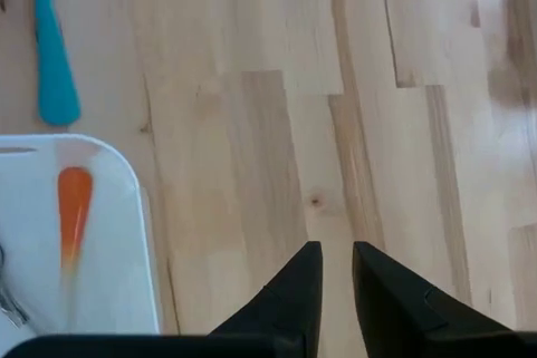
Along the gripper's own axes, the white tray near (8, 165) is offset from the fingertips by 18 cm left, 0 cm up and 10 cm forward.
